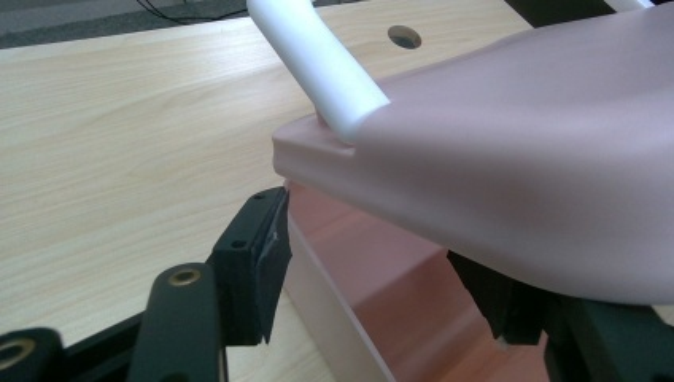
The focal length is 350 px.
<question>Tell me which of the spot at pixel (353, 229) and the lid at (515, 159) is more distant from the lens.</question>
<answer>spot at pixel (353, 229)</answer>
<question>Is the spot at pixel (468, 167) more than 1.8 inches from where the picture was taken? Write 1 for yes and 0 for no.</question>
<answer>1</answer>
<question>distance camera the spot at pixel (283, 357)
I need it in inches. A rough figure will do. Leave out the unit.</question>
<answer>10</answer>
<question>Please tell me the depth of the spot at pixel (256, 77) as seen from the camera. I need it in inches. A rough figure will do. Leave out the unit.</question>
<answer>15</answer>
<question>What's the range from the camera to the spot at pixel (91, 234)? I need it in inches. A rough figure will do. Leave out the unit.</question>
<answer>10</answer>
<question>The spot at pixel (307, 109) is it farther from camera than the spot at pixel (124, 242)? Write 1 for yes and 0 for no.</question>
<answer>1</answer>
